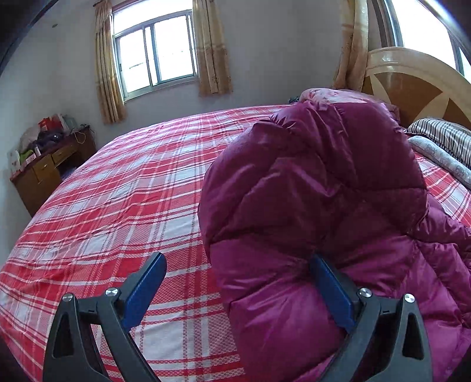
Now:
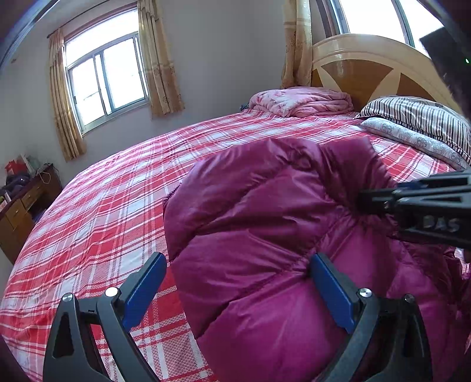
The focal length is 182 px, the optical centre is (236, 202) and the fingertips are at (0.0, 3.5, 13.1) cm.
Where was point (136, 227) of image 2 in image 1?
[185, 194]
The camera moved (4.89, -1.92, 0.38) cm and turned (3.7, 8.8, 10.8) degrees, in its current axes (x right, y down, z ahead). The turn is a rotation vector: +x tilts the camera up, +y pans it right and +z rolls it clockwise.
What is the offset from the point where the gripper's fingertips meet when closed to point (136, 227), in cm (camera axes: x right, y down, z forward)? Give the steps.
In image 1: (185, 194)
Lens distortion: too large to triangulate
Depth by eye ≈ 31.0 cm
Right of the camera ≈ -19.4 cm
Down from the camera ≈ 4.8 cm
From the fingertips = (right, down, depth) - fingertips = (-19.4, 4.8, 31.0) - (0.0, 3.5, 13.1) = (-19.4, 1.3, 17.9) cm
Between the fingers? no
